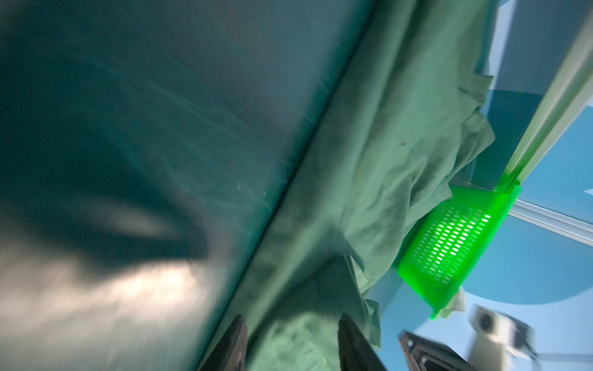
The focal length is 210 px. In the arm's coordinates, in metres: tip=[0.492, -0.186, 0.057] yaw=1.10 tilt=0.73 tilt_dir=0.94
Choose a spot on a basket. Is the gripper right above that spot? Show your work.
Basket: pixel (460, 227)
Where the gripper would land: (247, 257)
Gap right in the picture ≈ 0.360 m
Gap up in the picture ≈ -0.150 m (as if seen from straight overhead; perspective puts the point's pixel above the landing spot)
Picture right, in the arm's axes = (cos(yaw), sin(yaw)) = (cos(1.10), sin(1.10)) = (0.454, 0.891)
Picture up, in the arm's axes = (-sin(yaw), cos(yaw)) = (-0.891, 0.454)
Move = gap right × picture right + gap up × picture up = 0.360 × (0.454, 0.891) + (-0.150) × (-0.891, 0.454) = (0.297, 0.253) m
Target = tip + move = (0.492, -0.186) + (0.297, 0.253) = (0.789, 0.067) m
Length of the move = √(0.297² + 0.253²) = 0.390 m
Lined up (within 0.02 m)? 0.390 ≥ 0.02, so no
